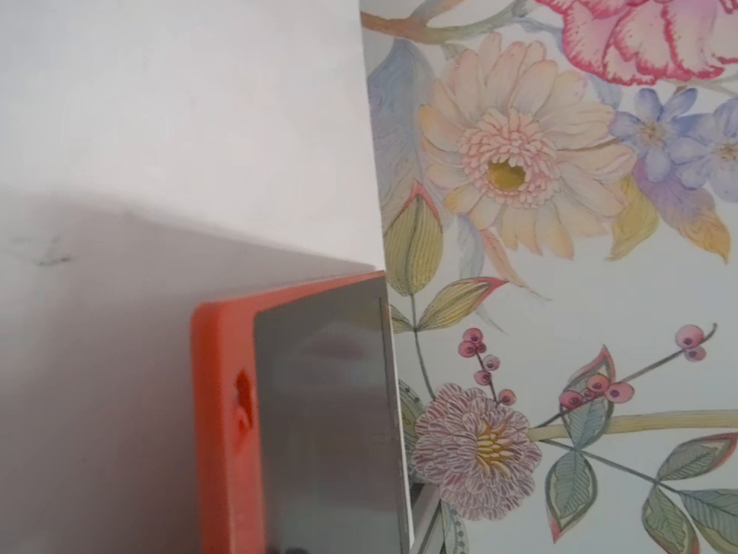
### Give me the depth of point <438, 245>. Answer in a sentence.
From the viewpoint of this photo, point <438, 245> is 37.9 cm away.

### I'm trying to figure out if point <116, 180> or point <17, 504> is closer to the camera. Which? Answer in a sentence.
In the comparison between point <116, 180> and point <17, 504>, the closer to the camera is point <17, 504>.

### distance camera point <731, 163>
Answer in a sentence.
Seen from the camera, point <731, 163> lies at a depth of 33.2 cm.

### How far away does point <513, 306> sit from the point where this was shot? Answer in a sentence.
Point <513, 306> sits 36.9 cm from the camera.

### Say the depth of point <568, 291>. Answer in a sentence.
Seen from the camera, point <568, 291> lies at a depth of 35.9 cm.

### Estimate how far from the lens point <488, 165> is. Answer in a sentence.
The picture puts point <488, 165> at a depth of 36.6 cm.

